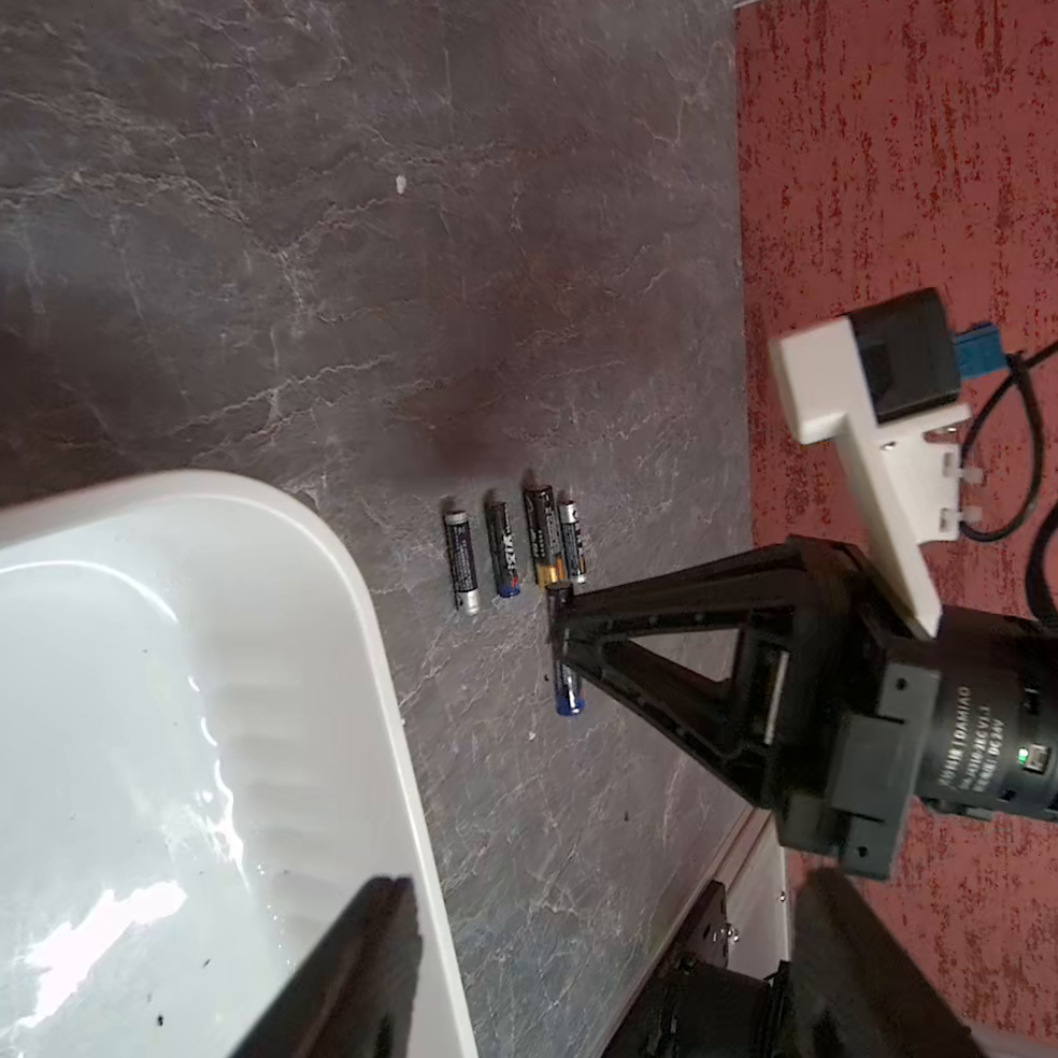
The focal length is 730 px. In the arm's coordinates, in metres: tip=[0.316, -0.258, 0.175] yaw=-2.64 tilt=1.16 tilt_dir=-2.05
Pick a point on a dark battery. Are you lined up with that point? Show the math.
Dark battery: pixel (572, 531)
Where the gripper would land, going straight down: (1, 754)
Gap right in the image ≈ 0.257 m
Gap up in the image ≈ 0.054 m
Image right, in the arm's axes = (cos(yaw), sin(yaw)) = (cos(-2.64), sin(-2.64)) = (-0.877, -0.481)
Image up, in the arm's axes = (-sin(yaw), cos(yaw)) = (0.481, -0.877)
Move = gap right × image right + gap up × image up = 0.257 × (-0.877, -0.481) + 0.054 × (0.481, -0.877) = (-0.199, -0.171) m
Target = tip + move = (0.316, -0.258) + (-0.199, -0.171) = (0.117, -0.429) m
Length of the move = √((-0.199)² + (-0.171)²) = 0.262 m
Lined up (within 0.02 m)? 0.262 ≥ 0.02, so no
